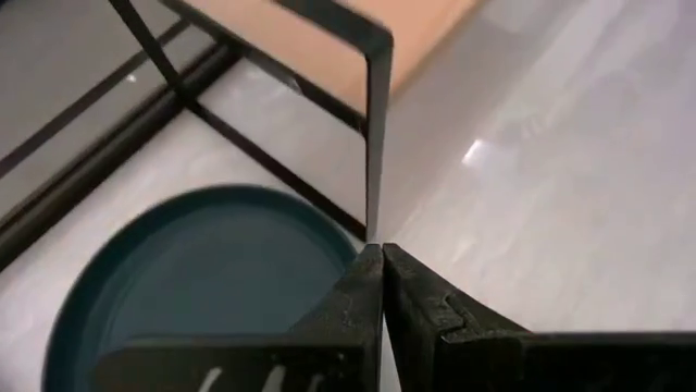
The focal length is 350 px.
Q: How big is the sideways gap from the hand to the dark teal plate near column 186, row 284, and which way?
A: left by 12.7 cm
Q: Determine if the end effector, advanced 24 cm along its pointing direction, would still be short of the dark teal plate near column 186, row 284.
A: no
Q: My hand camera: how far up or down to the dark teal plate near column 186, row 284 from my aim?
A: down by 8.5 cm
